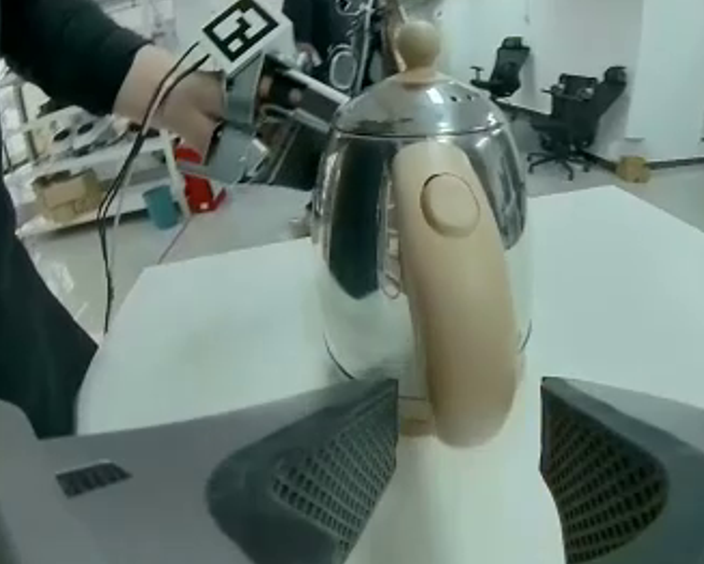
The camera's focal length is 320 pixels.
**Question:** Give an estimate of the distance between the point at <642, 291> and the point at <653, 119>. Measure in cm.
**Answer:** around 339 cm

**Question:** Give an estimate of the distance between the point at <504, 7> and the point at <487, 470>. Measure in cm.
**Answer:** around 535 cm

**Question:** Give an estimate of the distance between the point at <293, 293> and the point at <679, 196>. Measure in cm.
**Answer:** around 320 cm

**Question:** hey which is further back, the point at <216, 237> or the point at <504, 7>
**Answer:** the point at <504, 7>

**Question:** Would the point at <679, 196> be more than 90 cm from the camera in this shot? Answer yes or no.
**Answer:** yes

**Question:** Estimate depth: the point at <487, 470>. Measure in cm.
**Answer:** around 19 cm

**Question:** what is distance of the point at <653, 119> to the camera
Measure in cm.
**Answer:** around 196 cm

